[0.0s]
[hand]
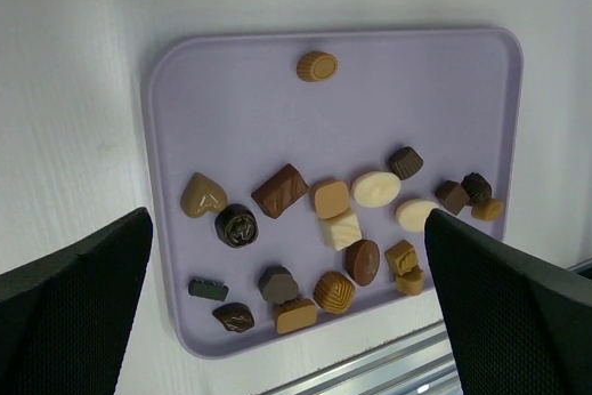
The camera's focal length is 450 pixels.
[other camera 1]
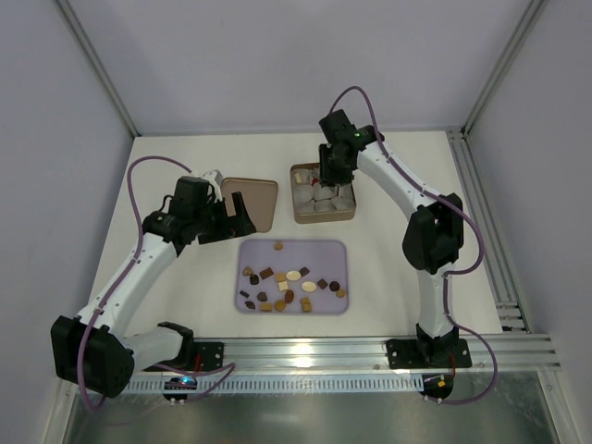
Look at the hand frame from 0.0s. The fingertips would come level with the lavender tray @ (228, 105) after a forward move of 13.0 centimetres.
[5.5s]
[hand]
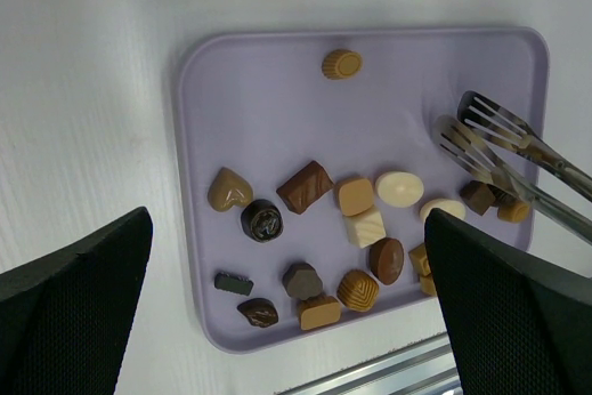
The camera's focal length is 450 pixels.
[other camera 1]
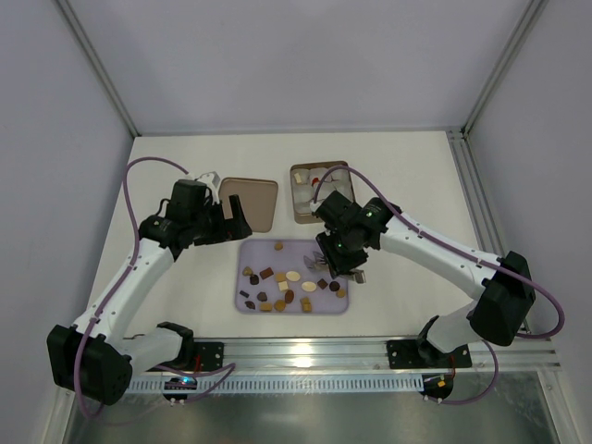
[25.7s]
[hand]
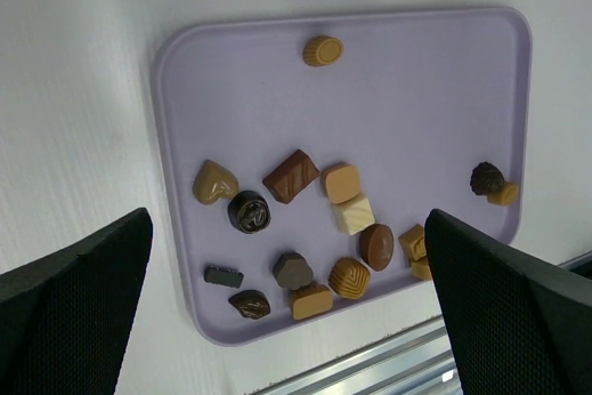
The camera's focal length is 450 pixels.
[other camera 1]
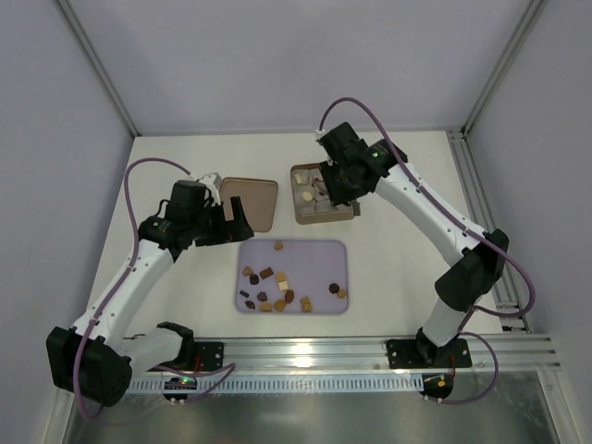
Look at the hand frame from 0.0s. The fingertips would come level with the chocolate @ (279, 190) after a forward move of 9.7 centimetres.
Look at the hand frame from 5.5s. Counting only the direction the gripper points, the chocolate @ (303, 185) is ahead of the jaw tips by 10.2 centimetres.
